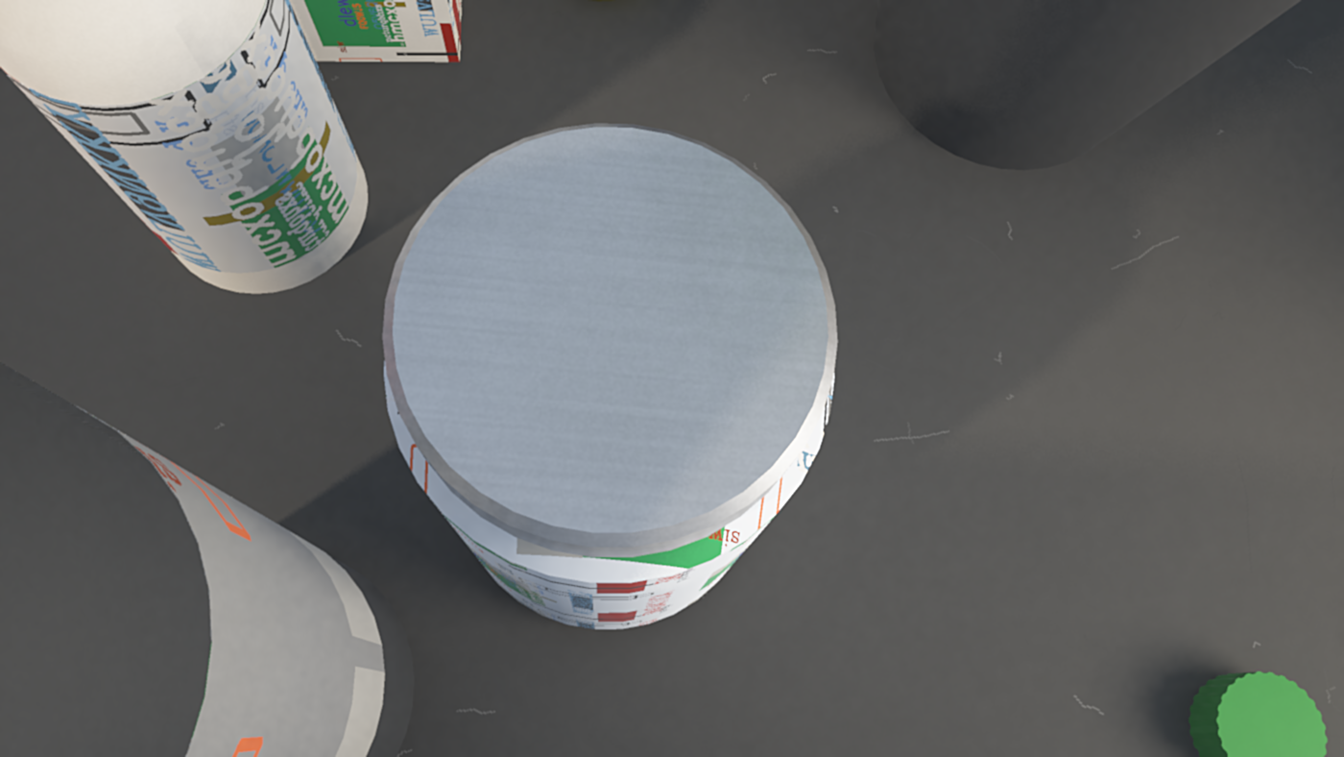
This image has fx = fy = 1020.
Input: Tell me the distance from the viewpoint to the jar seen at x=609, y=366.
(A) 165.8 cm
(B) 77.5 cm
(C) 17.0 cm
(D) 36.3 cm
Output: C
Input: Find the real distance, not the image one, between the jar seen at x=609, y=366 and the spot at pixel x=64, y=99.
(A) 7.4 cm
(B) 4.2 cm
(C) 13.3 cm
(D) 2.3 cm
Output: C
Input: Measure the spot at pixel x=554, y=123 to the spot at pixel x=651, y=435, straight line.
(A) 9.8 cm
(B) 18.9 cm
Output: B
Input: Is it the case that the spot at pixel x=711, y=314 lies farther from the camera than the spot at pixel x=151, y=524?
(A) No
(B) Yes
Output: B
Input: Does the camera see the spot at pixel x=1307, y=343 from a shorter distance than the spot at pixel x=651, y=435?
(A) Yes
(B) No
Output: B
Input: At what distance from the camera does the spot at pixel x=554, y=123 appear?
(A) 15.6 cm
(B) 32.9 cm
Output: B
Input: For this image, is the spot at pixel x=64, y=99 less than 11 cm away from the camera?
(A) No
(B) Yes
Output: A
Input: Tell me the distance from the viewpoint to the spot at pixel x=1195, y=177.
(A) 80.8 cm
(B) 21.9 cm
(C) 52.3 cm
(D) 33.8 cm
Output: D
